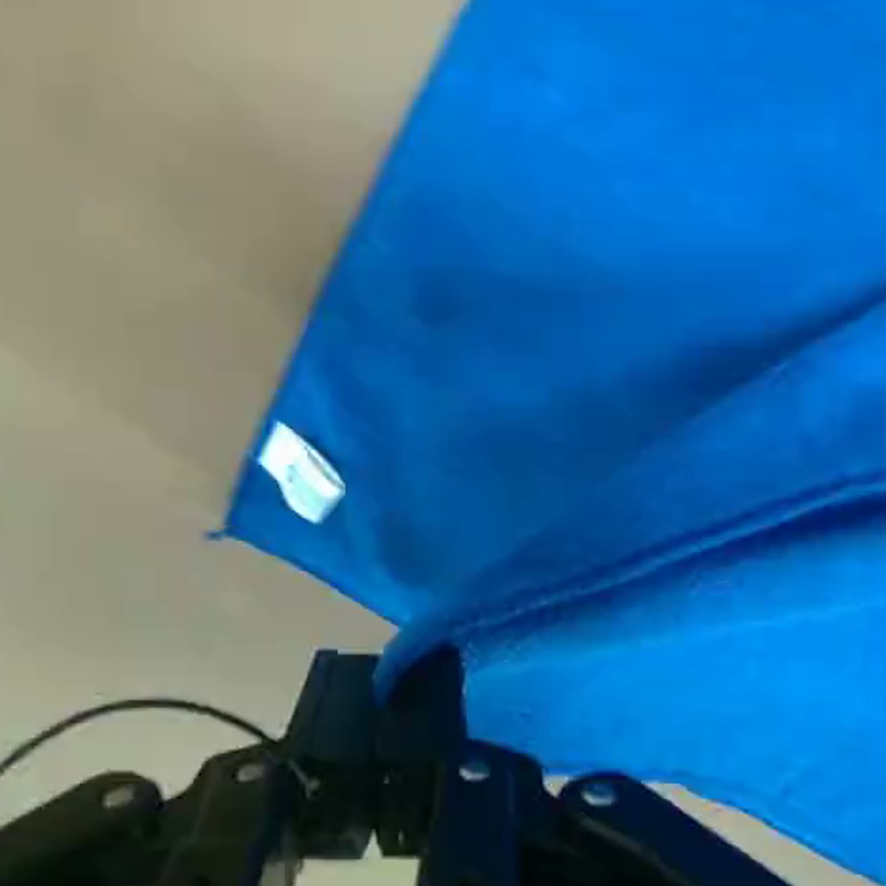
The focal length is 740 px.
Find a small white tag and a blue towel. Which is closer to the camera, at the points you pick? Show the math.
Small white tag: at (312, 488), depth: about 28.3 cm
Blue towel: at (663, 372), depth: about 24.2 cm
Comparison: 24.2 < 28.3
Closer: blue towel
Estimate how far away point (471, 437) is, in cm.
26.3
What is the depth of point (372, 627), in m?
0.309
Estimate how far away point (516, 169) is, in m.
0.223
